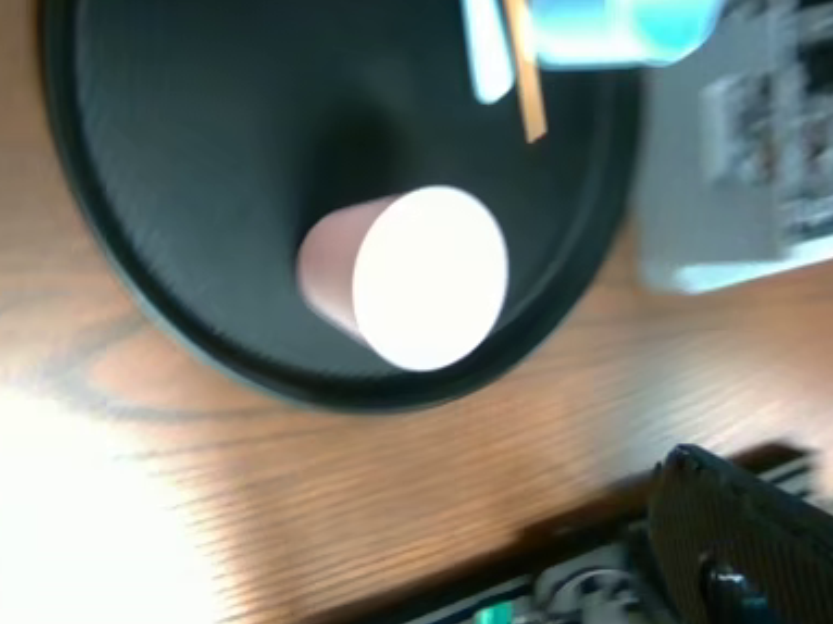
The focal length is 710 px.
| tool tip to the round black tray at (259, 70) along axis (mm) | 283 |
| hand lateral shift for the chopstick at (525, 103) (mm) | 123 to the right |
| jaw tips to the chopstick at (525, 103) forward along the approach axis (mm) | 346 |
| side offset from the jaws to the round black tray at (259, 70) (mm) | 31 to the left |
